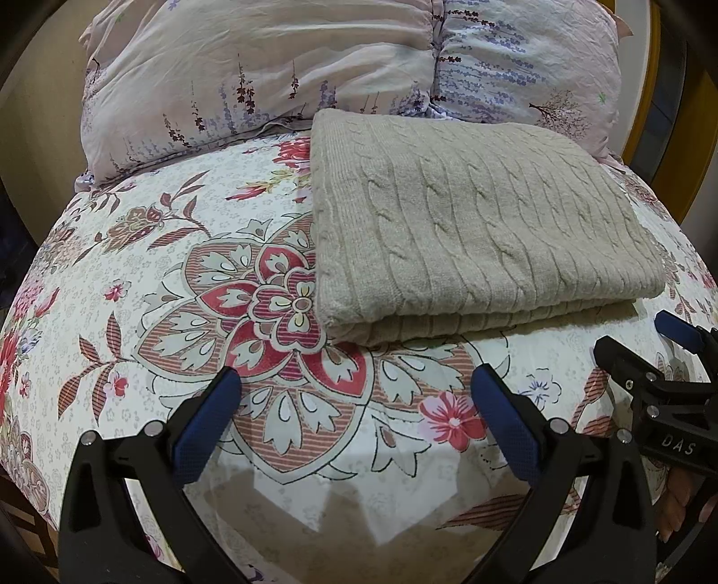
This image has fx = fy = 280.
Q: At what distance from the camera does the bed at (134, 278) appear? [mm]
A: about 154 millimetres
Q: If I'm looking through this camera, how far away is the spot at (145, 296)? [mm]
A: about 144 millimetres
Q: Can you measure the spot at (145, 296) to the bed at (134, 278)? [mm]
A: about 27 millimetres
Q: Checking: how far is the spot at (433, 90) from my camera right now? [mm]
A: about 313 millimetres
Q: Is the beige knit sweater at (483, 224) nearer than 200 millimetres to the camera or not?
A: yes
Q: What's the as-the-crow-flies distance from the spot at (134, 208) to the spot at (433, 90)? [mm]
A: about 417 millimetres
Q: Can you tell me whether the spot at (265, 338) or the spot at (388, 506) is closer to the camera?
A: the spot at (388, 506)
Q: Need depth of the spot at (197, 231) from the camera. [mm]
A: about 181 millimetres
